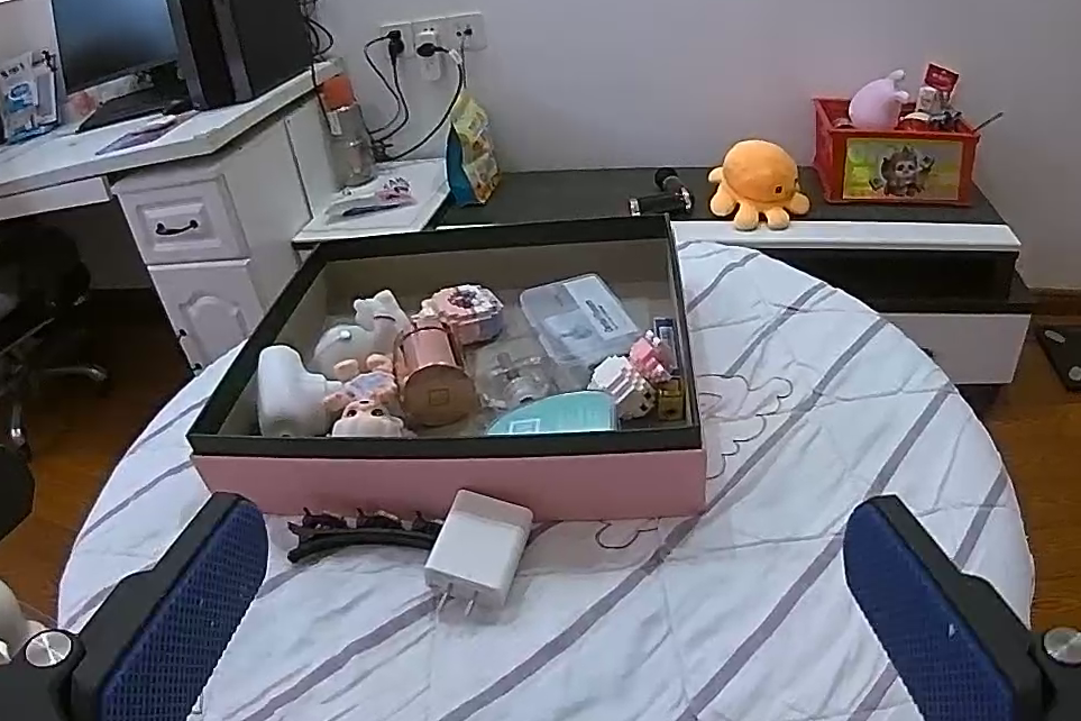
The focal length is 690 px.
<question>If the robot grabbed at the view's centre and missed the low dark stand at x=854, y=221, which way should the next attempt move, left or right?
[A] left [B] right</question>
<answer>[B]</answer>
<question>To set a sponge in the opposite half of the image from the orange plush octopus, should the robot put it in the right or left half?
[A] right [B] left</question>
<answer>[B]</answer>
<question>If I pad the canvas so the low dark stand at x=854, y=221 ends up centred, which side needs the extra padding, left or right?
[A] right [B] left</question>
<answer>[A]</answer>
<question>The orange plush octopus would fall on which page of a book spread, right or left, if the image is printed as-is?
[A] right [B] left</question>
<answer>[A]</answer>
